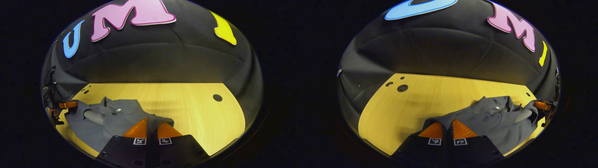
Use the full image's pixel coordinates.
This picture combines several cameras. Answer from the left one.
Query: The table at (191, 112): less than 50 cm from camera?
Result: Yep
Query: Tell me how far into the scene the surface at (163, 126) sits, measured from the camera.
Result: 10.5 cm
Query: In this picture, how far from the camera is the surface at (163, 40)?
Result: 21.6 cm
